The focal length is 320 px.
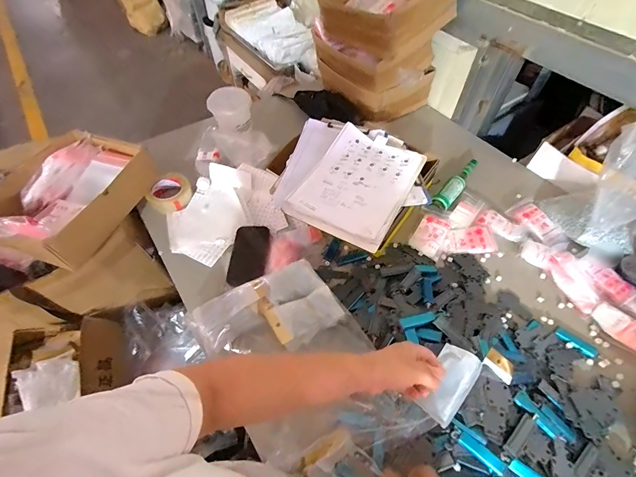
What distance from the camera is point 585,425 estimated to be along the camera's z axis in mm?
552

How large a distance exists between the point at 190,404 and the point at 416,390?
0.316m

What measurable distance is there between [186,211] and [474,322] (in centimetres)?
71.8

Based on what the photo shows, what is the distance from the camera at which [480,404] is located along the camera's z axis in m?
0.511

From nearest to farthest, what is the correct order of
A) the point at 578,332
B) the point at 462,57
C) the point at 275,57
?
the point at 578,332
the point at 462,57
the point at 275,57

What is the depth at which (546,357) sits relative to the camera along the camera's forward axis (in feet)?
2.037

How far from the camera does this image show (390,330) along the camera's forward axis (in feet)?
1.981

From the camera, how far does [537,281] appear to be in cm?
73.0

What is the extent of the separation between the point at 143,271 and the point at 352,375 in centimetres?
70.8

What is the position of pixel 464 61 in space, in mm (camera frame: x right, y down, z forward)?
(459, -553, 995)

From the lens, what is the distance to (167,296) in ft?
3.400

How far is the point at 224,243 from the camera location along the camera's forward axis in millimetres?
770

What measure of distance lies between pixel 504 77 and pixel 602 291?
0.623m

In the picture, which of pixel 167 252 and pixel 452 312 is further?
pixel 167 252

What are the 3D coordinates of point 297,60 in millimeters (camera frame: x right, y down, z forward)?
(-83, -725, 1295)

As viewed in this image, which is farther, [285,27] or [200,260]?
[285,27]

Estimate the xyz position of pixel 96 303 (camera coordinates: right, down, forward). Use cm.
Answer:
(-58.2, 17.1, 83.5)

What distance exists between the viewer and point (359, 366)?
40.3cm

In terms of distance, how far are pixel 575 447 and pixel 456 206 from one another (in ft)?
1.769

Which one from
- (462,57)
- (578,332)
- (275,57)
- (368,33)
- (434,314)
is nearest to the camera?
(434,314)

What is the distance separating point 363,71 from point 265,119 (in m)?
0.492

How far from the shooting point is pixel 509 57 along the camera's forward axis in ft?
2.858

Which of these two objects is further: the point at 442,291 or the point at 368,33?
the point at 368,33
